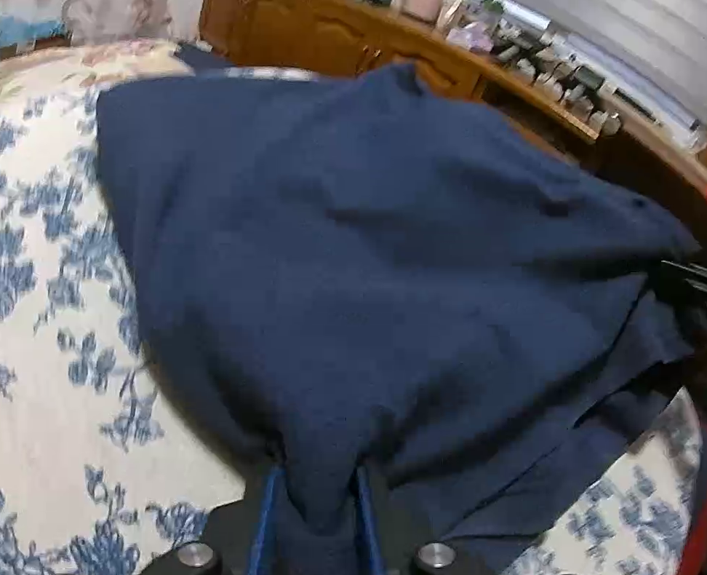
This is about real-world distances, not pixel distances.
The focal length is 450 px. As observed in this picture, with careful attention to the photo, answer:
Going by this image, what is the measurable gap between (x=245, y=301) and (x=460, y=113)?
0.17m

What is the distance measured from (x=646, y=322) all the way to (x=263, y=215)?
189 mm

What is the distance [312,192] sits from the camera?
0.18 metres

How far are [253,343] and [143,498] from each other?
5.8 cm

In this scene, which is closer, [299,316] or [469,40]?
[299,316]

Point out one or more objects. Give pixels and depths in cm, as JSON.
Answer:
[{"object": "navy blue garment", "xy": [382, 279], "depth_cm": 16.5}]

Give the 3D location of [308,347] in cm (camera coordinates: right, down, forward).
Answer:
(-1.4, 1.8, 13.5)

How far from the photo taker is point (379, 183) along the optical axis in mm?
186

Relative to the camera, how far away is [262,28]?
1659 mm

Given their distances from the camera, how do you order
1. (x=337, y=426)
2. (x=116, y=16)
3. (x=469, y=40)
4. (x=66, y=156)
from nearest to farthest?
(x=337, y=426) → (x=66, y=156) → (x=469, y=40) → (x=116, y=16)

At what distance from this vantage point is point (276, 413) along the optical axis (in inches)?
4.69

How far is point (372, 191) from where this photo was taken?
182 millimetres

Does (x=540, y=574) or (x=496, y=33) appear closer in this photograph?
(x=540, y=574)

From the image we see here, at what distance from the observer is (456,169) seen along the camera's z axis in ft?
0.64

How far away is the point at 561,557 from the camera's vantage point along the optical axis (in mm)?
140

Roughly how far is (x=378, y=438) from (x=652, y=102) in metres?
1.68

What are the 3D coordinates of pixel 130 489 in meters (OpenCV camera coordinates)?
(-0.066, 0.058, 0.111)

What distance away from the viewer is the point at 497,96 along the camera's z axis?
122.1 centimetres
